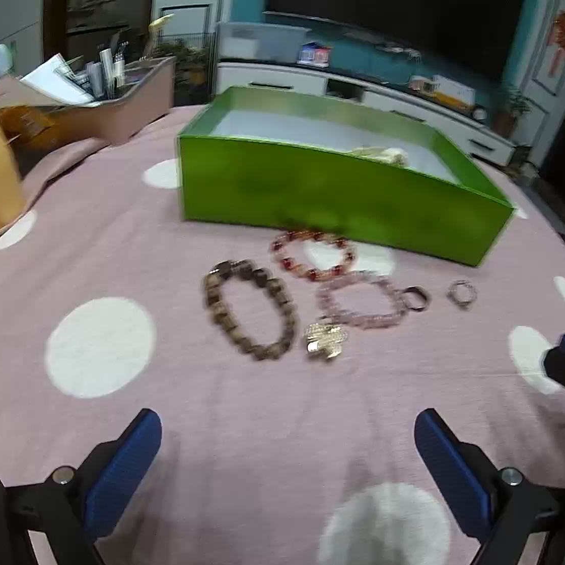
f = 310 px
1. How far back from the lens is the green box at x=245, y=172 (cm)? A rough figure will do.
20 cm or so.
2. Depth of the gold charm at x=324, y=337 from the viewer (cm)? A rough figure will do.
18 cm.
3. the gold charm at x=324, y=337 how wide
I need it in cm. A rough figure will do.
I'd say 2 cm.
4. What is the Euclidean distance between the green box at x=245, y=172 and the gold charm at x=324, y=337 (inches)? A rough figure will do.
About 5 in, straight-line.
